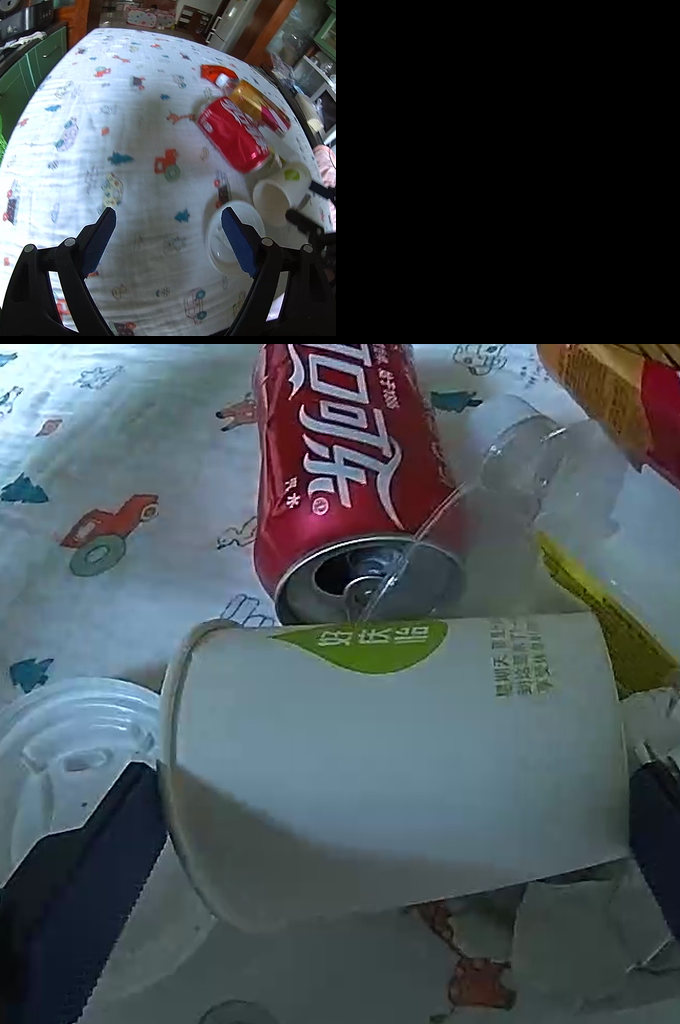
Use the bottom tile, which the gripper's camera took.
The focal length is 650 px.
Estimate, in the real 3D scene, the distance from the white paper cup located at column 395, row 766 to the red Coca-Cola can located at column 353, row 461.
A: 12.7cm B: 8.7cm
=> B
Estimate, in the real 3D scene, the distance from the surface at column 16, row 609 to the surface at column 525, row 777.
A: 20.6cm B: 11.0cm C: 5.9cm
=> A
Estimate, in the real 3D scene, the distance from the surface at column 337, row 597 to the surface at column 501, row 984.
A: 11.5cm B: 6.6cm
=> A
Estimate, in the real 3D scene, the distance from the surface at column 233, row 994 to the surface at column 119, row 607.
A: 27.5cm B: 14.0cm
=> B
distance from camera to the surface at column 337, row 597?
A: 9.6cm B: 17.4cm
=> B
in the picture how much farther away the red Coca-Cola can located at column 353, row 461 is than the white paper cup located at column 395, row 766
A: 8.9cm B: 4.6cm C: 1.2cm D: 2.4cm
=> B
